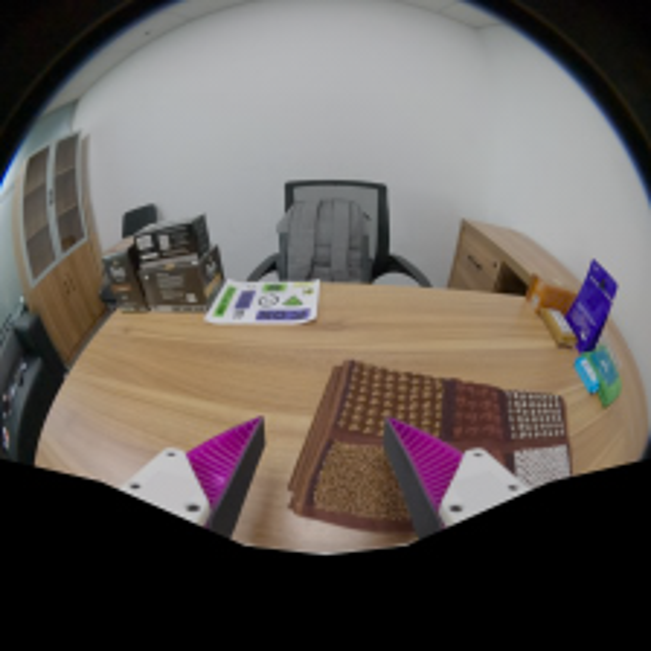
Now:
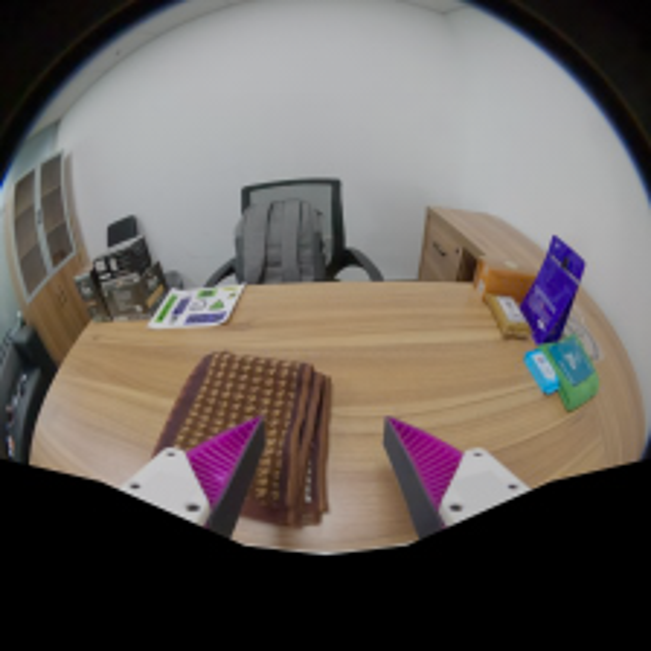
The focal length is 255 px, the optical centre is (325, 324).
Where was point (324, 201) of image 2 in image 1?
[370, 205]
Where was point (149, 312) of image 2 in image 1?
[205, 303]
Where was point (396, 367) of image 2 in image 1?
[493, 371]
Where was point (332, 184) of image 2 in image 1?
[379, 189]
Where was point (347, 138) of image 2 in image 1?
[384, 144]
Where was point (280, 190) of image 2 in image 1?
[326, 189]
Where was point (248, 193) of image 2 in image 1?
[291, 189]
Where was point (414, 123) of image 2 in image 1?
[448, 136]
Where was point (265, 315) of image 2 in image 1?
[355, 315]
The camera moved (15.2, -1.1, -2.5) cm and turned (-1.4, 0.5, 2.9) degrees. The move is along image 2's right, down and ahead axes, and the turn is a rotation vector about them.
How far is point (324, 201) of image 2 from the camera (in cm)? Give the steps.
In image 1: (370, 205)
Lens distortion: too large to triangulate
Depth ≈ 93.5 cm
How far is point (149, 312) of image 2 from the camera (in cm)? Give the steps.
In image 1: (205, 303)
Lens distortion: too large to triangulate
Depth ≈ 44.0 cm
